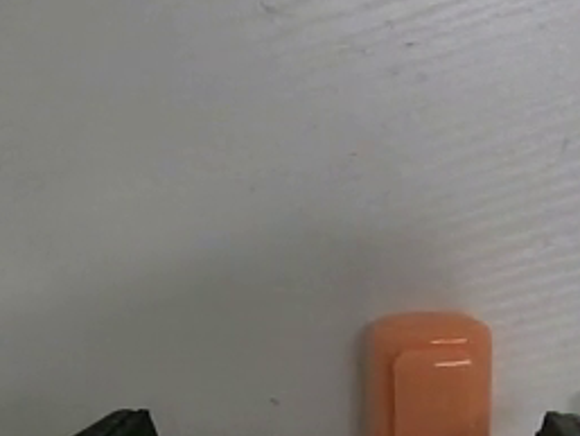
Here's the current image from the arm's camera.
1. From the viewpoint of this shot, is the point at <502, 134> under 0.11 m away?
nope
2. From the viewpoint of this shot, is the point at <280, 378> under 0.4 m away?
yep
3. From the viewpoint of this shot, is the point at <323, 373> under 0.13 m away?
nope
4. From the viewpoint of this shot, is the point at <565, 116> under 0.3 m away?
yep
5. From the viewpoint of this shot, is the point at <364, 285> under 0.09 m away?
nope
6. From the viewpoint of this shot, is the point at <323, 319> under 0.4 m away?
yep
